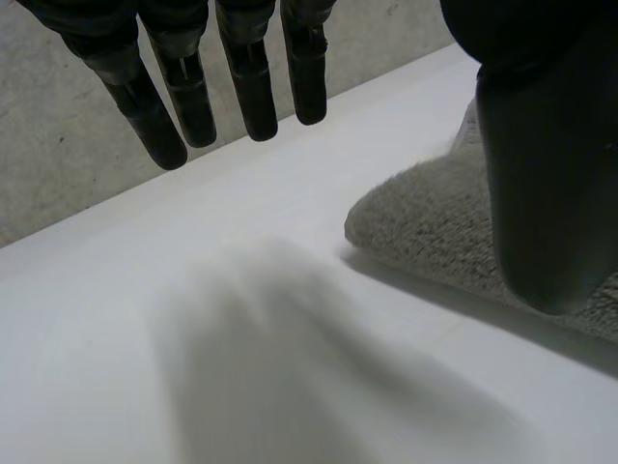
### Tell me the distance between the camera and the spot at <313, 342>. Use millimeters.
About 240mm from the camera.

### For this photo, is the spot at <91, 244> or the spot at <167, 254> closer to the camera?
It's the spot at <167, 254>.

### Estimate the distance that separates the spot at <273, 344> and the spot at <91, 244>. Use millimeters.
I get 310mm.

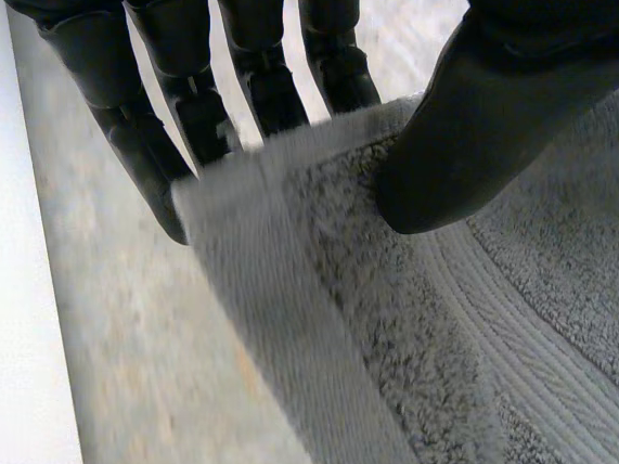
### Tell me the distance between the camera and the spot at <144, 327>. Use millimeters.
About 671mm from the camera.

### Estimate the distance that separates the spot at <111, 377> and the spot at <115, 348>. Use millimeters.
I get 44mm.

